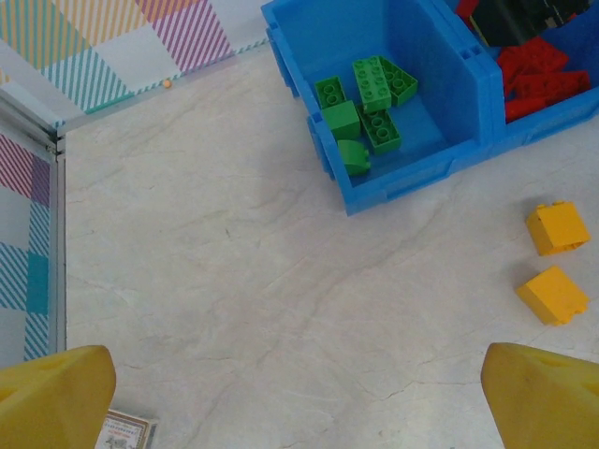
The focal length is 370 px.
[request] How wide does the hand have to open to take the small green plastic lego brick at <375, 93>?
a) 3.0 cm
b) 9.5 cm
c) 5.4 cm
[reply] a)
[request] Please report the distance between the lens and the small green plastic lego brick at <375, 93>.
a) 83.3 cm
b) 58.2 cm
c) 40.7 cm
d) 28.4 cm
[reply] c)
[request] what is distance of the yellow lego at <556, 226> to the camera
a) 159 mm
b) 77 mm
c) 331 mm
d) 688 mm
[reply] c)
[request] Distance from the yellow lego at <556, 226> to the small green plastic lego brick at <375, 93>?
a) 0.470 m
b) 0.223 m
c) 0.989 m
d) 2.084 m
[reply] b)
